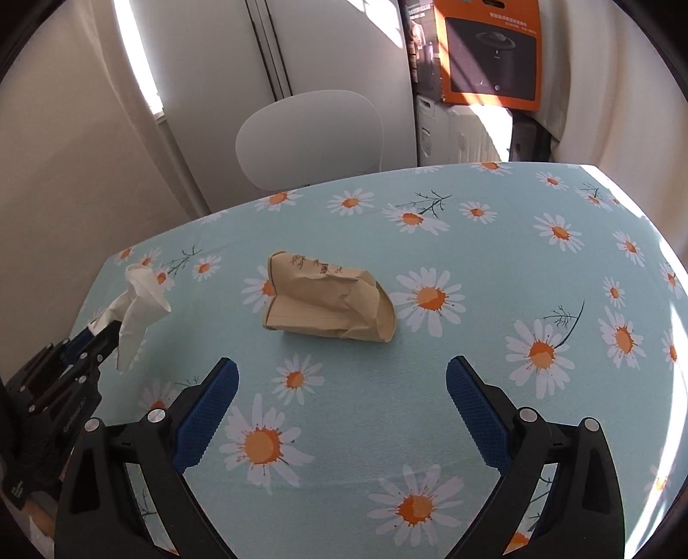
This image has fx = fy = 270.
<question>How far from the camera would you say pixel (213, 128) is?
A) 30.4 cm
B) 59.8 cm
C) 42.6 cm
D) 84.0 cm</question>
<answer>D)</answer>
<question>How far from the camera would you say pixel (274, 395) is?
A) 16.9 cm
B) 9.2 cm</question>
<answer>A)</answer>
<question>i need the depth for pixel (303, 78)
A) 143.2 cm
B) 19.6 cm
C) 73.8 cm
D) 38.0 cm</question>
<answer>C)</answer>
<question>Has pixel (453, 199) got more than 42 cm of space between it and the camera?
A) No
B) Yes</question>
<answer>A)</answer>
